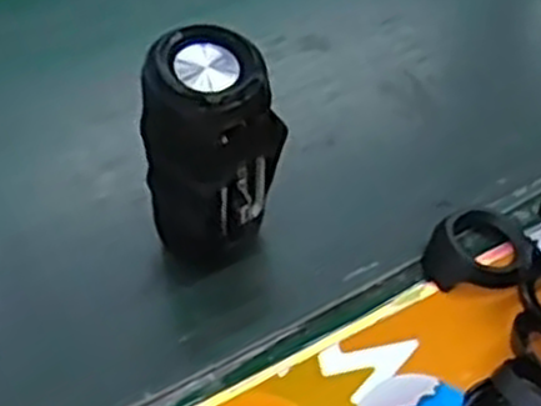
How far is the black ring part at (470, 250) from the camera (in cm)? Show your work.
Edge pixels: (423, 252), (535, 252)
Actual size ≈ 7.0 cm
Apparent size = 535 − 423 = 112 px
Focal length ≈ 940 px
Depth = focal length × actual size / apparent size = 940 × 7.0 / 112 = 58.8 cm
